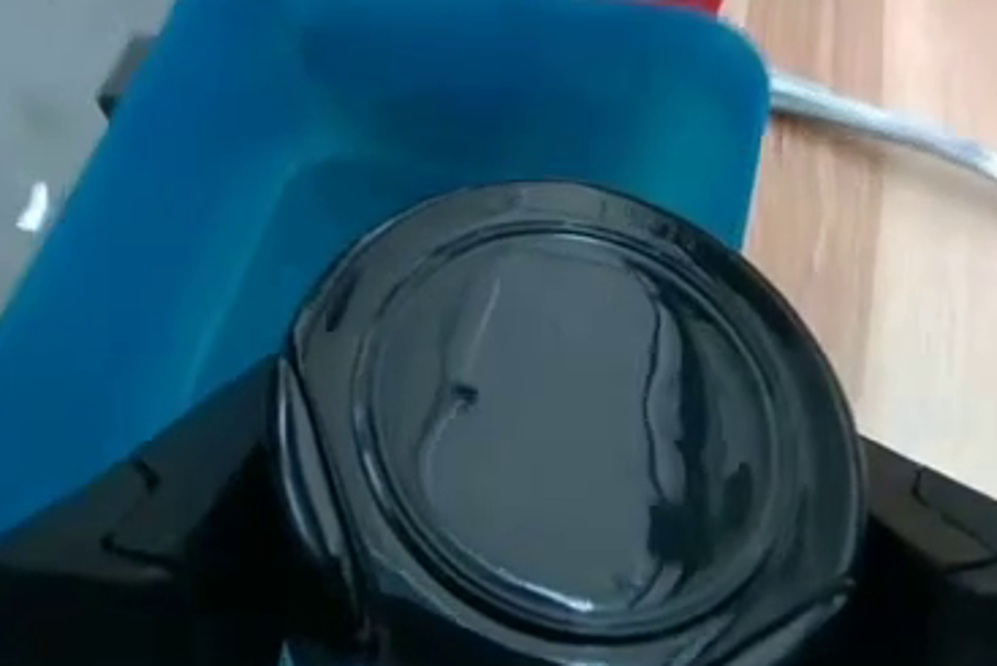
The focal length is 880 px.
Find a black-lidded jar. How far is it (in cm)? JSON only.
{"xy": [566, 447], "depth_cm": 6.1}
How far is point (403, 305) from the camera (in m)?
0.068
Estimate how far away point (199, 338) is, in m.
0.223
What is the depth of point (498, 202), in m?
0.074
